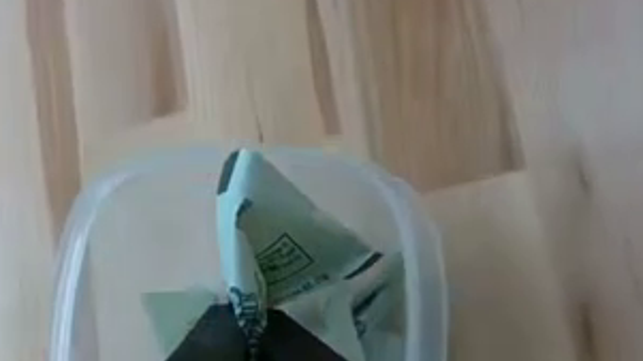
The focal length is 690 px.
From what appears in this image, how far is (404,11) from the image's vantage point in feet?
0.673

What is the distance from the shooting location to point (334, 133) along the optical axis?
203 mm

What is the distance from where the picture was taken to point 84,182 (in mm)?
226

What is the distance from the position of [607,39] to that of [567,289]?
6.3 centimetres

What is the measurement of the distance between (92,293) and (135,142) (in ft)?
0.171

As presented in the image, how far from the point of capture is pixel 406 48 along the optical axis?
203 millimetres

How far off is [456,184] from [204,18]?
0.318 ft

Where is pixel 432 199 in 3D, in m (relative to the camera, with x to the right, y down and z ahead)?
(0.028, 0.005, 0.191)

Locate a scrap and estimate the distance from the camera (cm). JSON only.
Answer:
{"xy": [291, 255], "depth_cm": 11.6}

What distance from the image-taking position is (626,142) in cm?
18.1

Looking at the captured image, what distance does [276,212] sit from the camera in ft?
0.368

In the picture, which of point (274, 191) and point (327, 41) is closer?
point (274, 191)

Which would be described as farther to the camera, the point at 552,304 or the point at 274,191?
the point at 552,304

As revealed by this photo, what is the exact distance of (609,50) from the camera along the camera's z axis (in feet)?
0.614

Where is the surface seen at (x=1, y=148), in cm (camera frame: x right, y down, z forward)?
(-11.8, -1.2, 24.1)

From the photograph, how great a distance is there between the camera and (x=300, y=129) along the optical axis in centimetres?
20.7

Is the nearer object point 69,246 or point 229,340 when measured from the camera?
point 229,340
